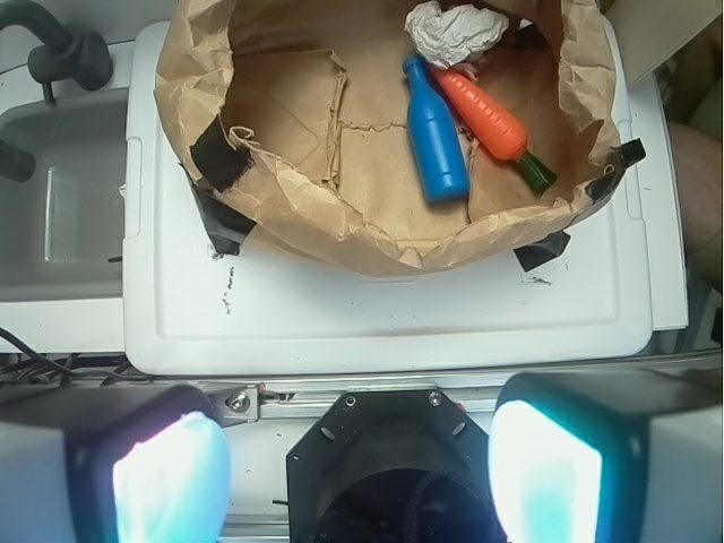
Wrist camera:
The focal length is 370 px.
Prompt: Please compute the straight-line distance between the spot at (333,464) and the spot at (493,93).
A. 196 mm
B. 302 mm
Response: B

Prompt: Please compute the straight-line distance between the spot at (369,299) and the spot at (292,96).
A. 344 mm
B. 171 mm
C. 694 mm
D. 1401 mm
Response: B

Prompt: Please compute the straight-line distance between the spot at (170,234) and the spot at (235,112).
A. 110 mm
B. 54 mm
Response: A

